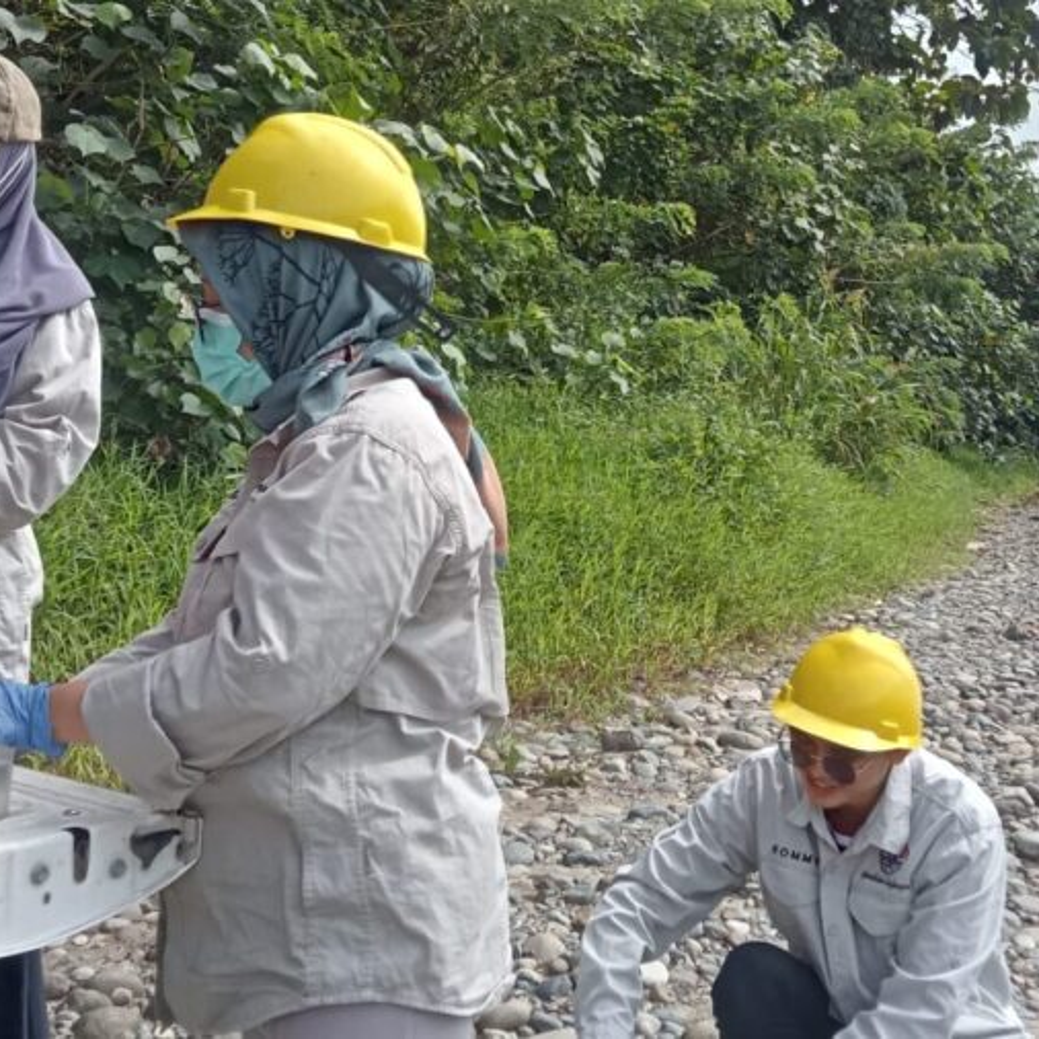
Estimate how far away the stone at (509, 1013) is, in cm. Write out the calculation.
Endpoints: (480, 1018), (531, 1018)
True span ~ 10.9 cm
Span in pixels = 531 - 480 = 51 px
Focal length ~ 1530 px
Distance from the camera = focal length * true span / span in pixels = 1530 * 10.9 / 51 = 327.0 cm
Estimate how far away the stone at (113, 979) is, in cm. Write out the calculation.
Endpoints: (89, 983), (144, 983)
True span ~ 11.5 cm
Span in pixels = 144 - 89 = 55 px
Distance from the camera = focal length * true span / span in pixels = 1530 * 11.5 / 55 = 319.9 cm
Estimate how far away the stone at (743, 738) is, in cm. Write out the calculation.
Endpoints: (716, 736), (764, 744)
True span ~ 17.0 cm
Span in pixels = sqrt((764 - 716)**2 + (744 - 736)**2) = 49 px
Distance from the camera = focal length * true span / span in pixels = 1530 * 17.0 / 49 = 530.8 cm
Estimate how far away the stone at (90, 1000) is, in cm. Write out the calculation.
Endpoints: (69, 1001), (111, 1001)
True span ~ 8.7 cm
Span in pixels = 111 - 69 = 42 px
Distance from the camera = focal length * true span / span in pixels = 1530 * 8.7 / 42 = 316.9 cm
